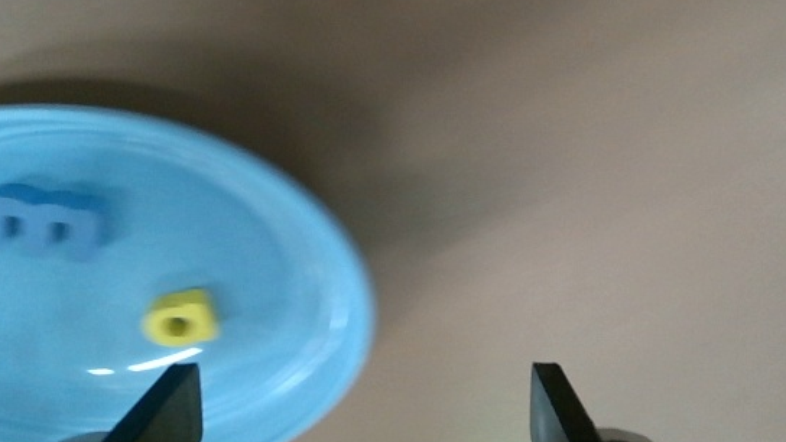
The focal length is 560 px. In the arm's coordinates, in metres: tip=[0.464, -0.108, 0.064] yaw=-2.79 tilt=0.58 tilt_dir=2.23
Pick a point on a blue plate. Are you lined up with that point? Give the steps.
Blue plate: at (270, 288)
Where the gripper would land: (349, 269)
Gap right in the picture ~ -0.030 m
Gap up in the picture ~ -0.025 m
Picture right, in the arm's axes = (cos(yaw), sin(yaw)) = (cos(-2.79), sin(-2.79)) = (-0.939, -0.344)
Picture up, in the arm's axes = (-sin(yaw), cos(yaw)) = (0.344, -0.939)
Move = gap right * picture right + gap up * picture up = -0.030 * (-0.939, -0.344) + (-0.025) * (0.344, -0.939) = (0.020, 0.034) m
Goal = tip + move = (0.464, -0.108) + (0.020, 0.034) = (0.484, -0.074) m
Distance to move = sqrt(0.020**2 + 0.034**2) = 0.039 m
Lined up (within 0.02 m)? 0.039 >= 0.02, so no
